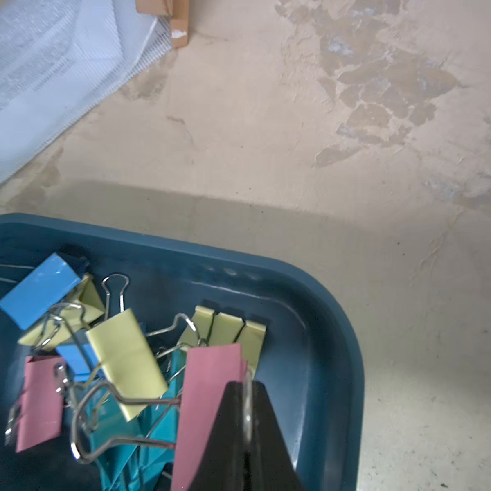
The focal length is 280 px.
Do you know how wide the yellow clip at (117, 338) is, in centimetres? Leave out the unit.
2.8
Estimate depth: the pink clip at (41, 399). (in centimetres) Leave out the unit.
18.6
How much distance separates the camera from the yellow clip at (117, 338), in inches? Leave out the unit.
6.4
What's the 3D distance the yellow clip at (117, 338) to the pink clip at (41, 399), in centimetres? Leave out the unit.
8.1
